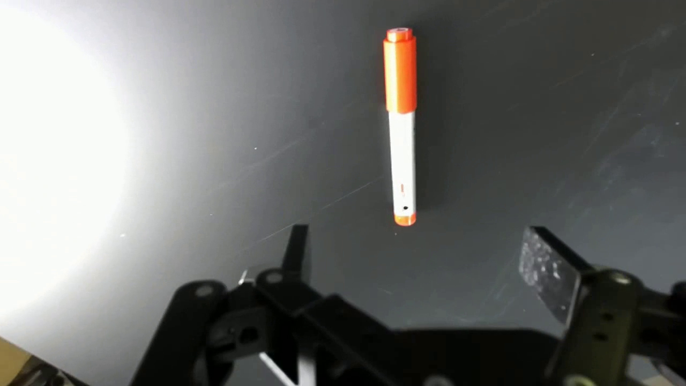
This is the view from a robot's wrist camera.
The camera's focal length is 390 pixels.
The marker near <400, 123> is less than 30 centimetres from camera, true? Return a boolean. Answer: true
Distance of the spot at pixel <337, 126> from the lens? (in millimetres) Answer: 270
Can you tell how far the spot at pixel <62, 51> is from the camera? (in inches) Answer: 9.5
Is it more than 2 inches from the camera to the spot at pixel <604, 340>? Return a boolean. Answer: true
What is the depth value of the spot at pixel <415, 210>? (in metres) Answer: 0.308
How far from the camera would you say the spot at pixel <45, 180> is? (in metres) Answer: 0.289
